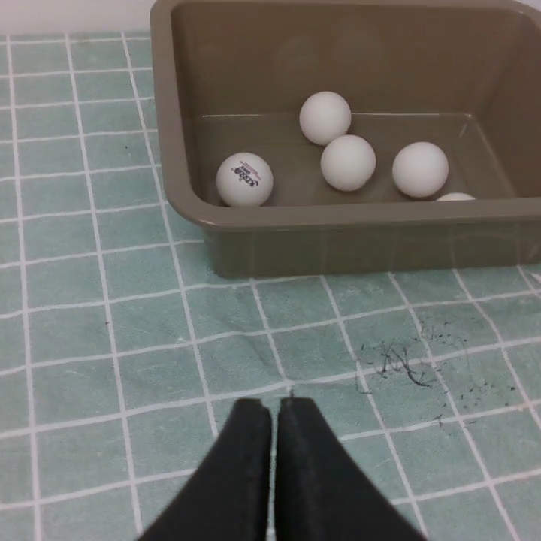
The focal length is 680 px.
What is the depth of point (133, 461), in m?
0.356
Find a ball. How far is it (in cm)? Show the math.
Location: (327, 113)
Opposite edges: (302, 130), (347, 103)
Apparent size = sqrt((347 - 302)^2 + (130 - 103)^2) = 52 px
Real size: about 4.0 cm
Depth = focal length * real size / apparent size = 680 * 4.0 / 52 = 52.3 cm
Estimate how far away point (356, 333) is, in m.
0.427
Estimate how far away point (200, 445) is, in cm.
36.7
